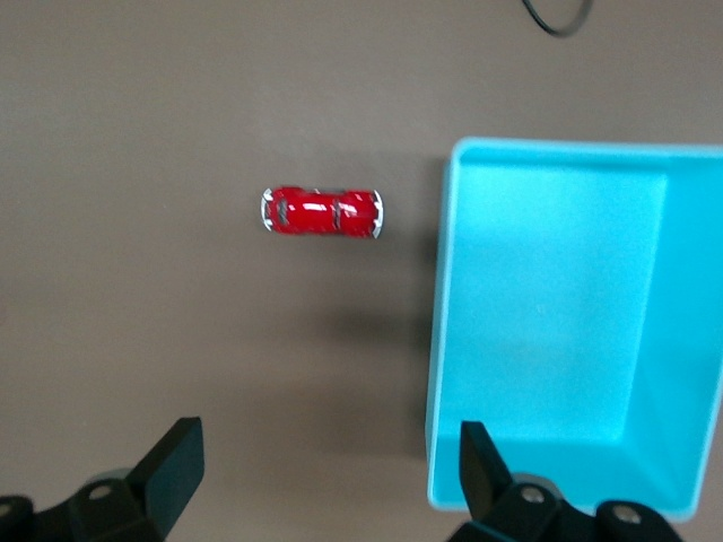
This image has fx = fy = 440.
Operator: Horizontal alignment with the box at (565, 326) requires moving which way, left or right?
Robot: Looks like right.
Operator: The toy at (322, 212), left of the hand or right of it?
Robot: That's left.
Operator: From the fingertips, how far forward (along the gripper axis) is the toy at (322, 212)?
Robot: Roughly 0.245 m.
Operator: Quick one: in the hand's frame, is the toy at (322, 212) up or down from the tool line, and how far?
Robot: You'd move 0.086 m up.
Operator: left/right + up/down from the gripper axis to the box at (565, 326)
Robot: Move 0.225 m right and 0.031 m down.
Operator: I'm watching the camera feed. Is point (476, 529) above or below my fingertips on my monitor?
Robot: Point (476, 529) appears below the fingertips in the picture.
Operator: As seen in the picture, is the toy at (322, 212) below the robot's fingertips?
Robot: Nope.
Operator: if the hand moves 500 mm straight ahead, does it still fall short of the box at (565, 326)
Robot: nope
